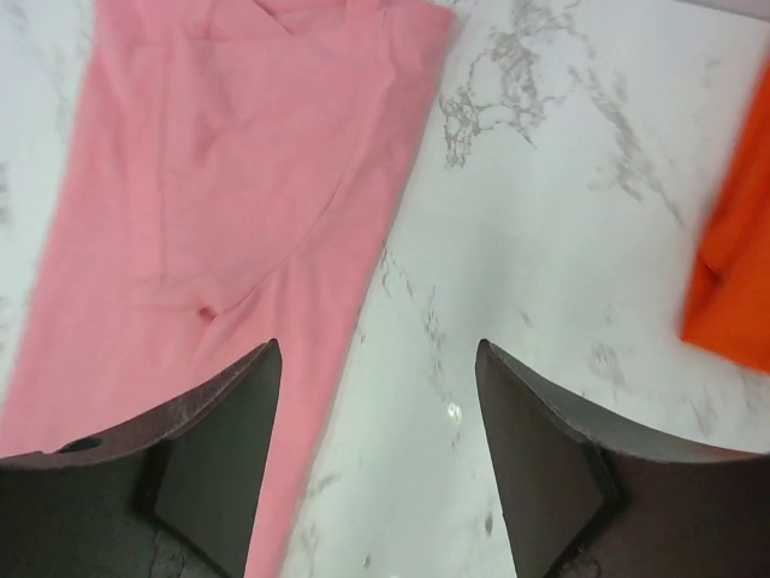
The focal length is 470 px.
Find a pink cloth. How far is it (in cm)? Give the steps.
Pixel: (247, 135)
Opposite edges: (59, 206), (363, 296)
Span in the image = √((363 − 59)² + (296 − 206)²) = 317 px
Actual span ≈ 22.1 cm
Depth = focal length × actual span / span in the image = 470 × 22.1 / 317 = 32.8 cm
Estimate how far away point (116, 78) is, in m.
0.32
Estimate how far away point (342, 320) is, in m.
0.30
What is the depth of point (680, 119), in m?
0.29
